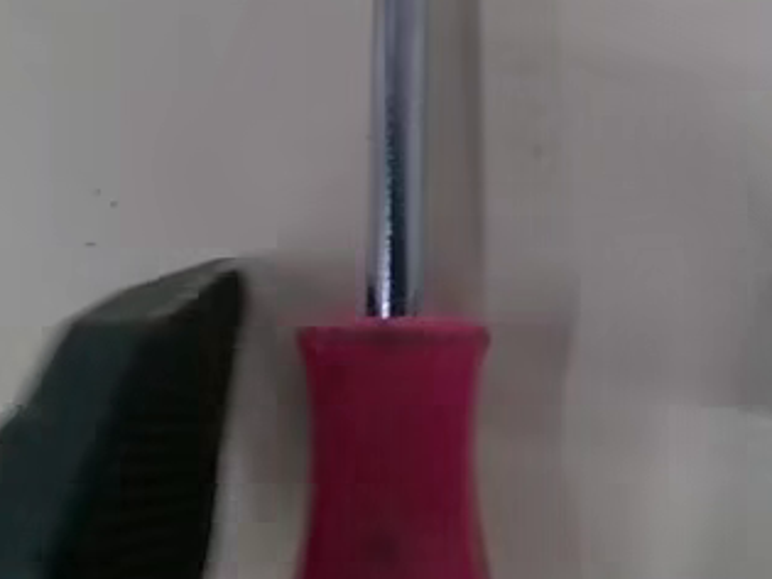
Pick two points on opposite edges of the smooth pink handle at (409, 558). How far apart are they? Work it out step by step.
True span ≈ 1.6 cm
Edges: (302, 558), (484, 558)
Span in pixels = 484 - 302 = 182 px
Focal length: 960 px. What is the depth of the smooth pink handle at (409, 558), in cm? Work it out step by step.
Depth = focal length · true span / span in pixels = 960 · 1.6 / 182 = 8.4 cm
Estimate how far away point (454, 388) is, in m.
0.088
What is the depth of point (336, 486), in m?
0.086
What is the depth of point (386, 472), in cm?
8.6
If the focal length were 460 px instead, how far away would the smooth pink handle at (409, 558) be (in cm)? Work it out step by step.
Depth = focal length · true span / span in pixels = 460 · 1.6 / 182 = 4.0 cm
